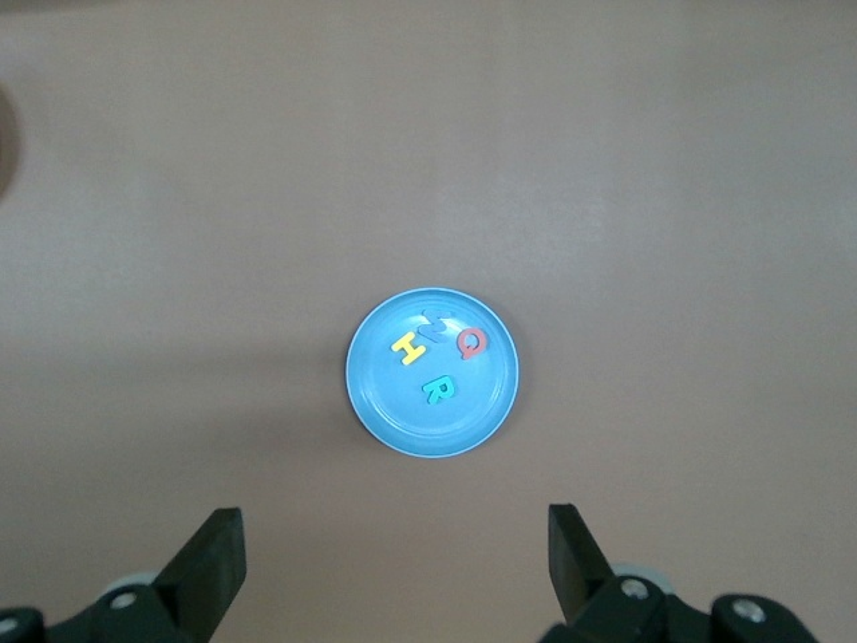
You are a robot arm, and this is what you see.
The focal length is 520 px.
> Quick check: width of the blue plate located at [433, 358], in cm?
My estimate is 19.7 cm.
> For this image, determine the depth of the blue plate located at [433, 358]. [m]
0.612 m.
